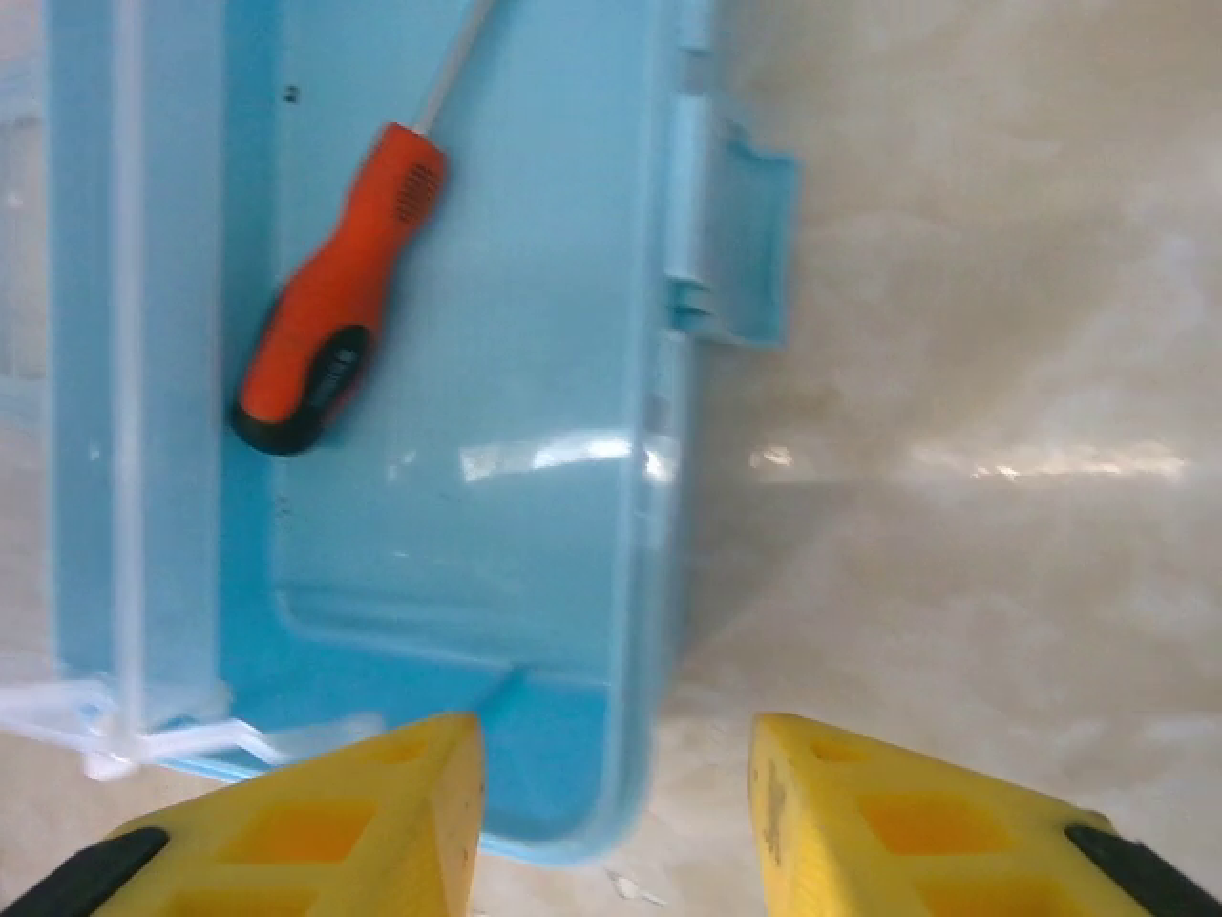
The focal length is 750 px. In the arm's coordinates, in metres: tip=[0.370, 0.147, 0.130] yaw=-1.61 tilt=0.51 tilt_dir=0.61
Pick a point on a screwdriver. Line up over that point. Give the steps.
Screwdriver: pixel (316, 348)
Going straight down, the gripper lands at: (749, 574)
Gap right in the image ≈ -0.115 m
Gap up in the image ≈ 0.063 m
Image right, in the arm's axes = (cos(yaw), sin(yaw)) = (cos(-1.61), sin(-1.61)) = (-0.039, -0.999)
Image up, in the arm's axes = (-sin(yaw), cos(yaw)) = (0.999, -0.039)
Move = gap right * image right + gap up * image up = -0.115 * (-0.039, -0.999) + 0.063 * (0.999, -0.039) = (0.067, 0.112) m
Target = tip + move = (0.370, 0.147) + (0.067, 0.112) = (0.437, 0.259) m
Length of the move = sqrt(0.067^2 + 0.112^2) = 0.131 m
Lined up before moving (within 0.02 m)? 0.131 >= 0.02, so no
